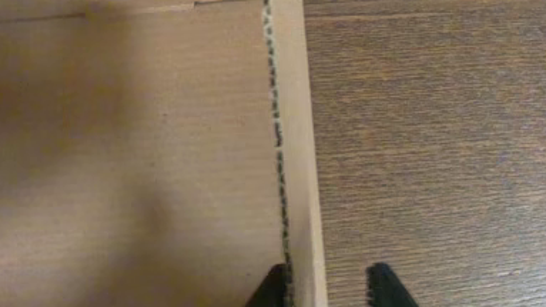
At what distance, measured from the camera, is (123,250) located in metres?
0.188

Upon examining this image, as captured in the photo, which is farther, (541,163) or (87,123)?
(87,123)

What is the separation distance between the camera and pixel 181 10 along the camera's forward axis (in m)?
0.189

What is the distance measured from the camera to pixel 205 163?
0.610ft

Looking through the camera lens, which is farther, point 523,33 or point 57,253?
point 57,253

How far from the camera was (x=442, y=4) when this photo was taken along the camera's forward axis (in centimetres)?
17.6

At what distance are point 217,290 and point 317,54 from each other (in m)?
0.099

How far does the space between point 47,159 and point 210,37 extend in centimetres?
7.9

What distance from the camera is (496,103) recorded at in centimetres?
17.0

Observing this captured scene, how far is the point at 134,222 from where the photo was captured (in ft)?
0.617

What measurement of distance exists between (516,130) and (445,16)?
0.175 ft

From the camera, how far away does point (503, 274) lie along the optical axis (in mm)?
167

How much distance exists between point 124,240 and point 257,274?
52mm

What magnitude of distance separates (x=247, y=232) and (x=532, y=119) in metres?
0.119

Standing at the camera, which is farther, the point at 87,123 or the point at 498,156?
the point at 87,123

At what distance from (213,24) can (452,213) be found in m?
0.120

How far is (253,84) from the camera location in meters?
0.185

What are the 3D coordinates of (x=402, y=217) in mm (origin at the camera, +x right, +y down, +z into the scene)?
(50, 25, 175)

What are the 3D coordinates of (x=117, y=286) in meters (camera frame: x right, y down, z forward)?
(-0.058, 0.050, 0.188)

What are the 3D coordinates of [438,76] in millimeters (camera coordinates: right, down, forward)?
(65, -30, 175)

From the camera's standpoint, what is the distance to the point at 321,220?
0.590 feet
